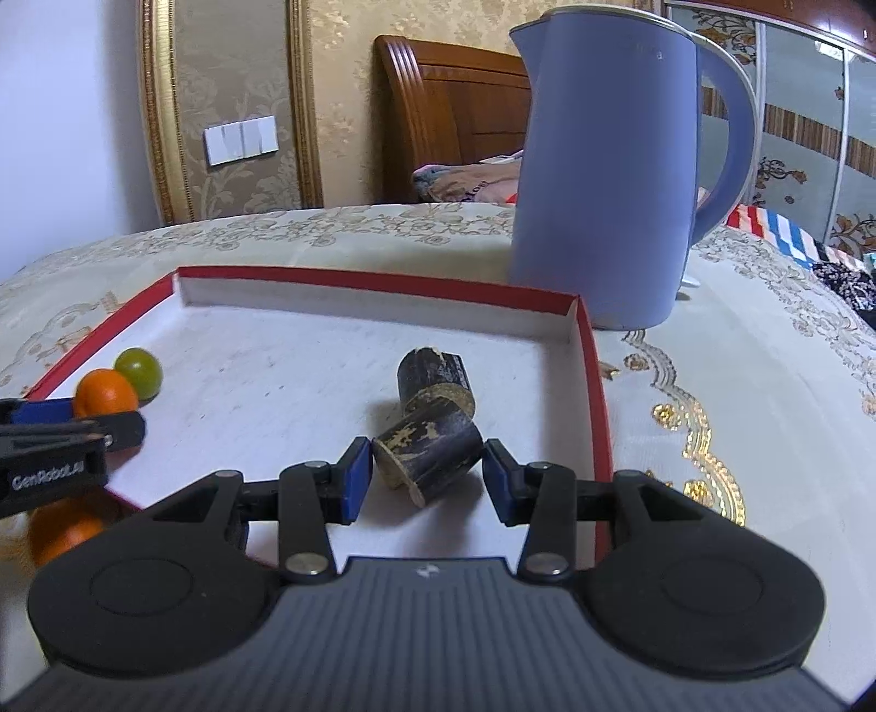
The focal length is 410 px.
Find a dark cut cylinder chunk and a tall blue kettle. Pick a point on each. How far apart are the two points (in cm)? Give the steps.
Dark cut cylinder chunk: at (436, 443), depth ≈ 13.2 cm
Tall blue kettle: at (609, 220), depth ≈ 24.7 cm
Offset in the image plane ≈ 16.8 cm
Depth offset = 24.7 - 13.2 = 11.5 cm
Total distance = sqrt(offset in the image plane^2 + depth offset^2) = sqrt(16.8^2 + 11.5^2) = 20.4 cm
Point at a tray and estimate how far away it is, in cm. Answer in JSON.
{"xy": [281, 362], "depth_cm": 24.3}
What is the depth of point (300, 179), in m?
0.933
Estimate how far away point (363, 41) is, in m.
0.885
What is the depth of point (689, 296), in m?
0.319
